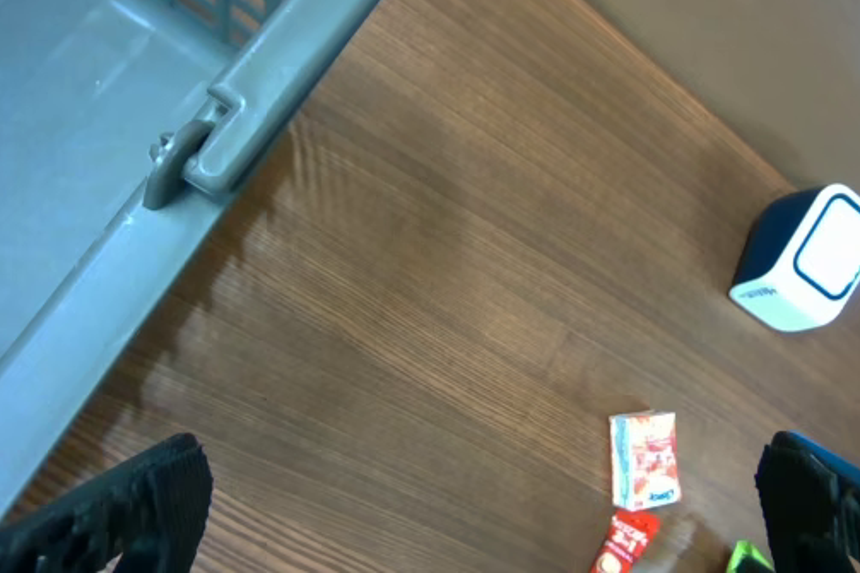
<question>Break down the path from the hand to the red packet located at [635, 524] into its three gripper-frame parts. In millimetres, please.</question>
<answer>In the tool frame, the red packet located at [635, 524] is offset from the fingertips by 120 mm right, 314 mm down and 241 mm forward.</answer>
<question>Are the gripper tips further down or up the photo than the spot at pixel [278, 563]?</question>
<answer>In the photo, the gripper tips appear further up.</answer>
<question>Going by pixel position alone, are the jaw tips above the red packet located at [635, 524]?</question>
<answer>Yes.</answer>
